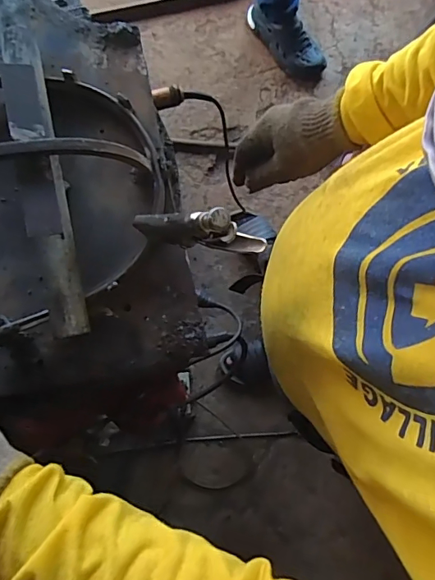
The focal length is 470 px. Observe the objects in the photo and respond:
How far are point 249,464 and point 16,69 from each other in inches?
43.93

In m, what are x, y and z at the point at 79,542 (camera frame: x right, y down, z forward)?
(-0.078, 0.142, 0.264)

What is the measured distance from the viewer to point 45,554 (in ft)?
0.833

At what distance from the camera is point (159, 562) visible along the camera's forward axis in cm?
27.0

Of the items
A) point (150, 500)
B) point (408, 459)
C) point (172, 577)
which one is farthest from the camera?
point (150, 500)

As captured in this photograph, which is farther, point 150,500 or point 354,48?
point 354,48

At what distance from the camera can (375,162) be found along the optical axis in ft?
1.009

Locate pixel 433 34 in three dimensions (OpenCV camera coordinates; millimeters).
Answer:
(178, -210, 381)

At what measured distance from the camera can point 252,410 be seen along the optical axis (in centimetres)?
126.7

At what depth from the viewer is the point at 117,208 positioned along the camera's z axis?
459 mm

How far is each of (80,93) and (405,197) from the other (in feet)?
1.109

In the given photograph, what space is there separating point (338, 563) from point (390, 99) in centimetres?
115.5

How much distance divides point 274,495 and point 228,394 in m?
0.290

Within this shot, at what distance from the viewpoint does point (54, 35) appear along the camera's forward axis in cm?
47.6

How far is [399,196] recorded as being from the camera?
0.889 ft

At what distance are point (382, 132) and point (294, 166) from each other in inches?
3.88

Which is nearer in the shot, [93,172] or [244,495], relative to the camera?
[93,172]

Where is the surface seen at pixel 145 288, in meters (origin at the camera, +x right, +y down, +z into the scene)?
(-0.069, -0.001, 0.448)

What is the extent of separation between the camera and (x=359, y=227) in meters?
0.286

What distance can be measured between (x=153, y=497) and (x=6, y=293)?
92.1 centimetres

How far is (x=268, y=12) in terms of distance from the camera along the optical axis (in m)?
1.297

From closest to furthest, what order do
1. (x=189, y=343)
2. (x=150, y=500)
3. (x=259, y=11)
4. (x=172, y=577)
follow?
(x=172, y=577) → (x=189, y=343) → (x=150, y=500) → (x=259, y=11)
